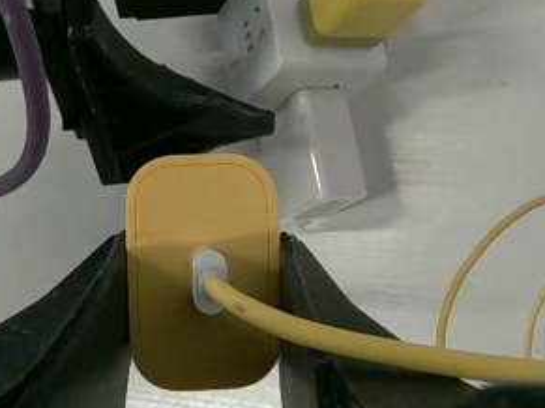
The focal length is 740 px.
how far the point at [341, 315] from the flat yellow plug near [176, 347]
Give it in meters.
0.044 m
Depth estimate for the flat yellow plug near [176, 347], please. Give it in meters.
0.138 m
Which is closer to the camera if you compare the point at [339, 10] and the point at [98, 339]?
the point at [98, 339]
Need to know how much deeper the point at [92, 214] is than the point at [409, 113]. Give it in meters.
0.074 m
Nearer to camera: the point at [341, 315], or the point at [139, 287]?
the point at [341, 315]
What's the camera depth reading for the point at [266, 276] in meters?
0.137 m
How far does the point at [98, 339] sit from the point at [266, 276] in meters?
0.037 m
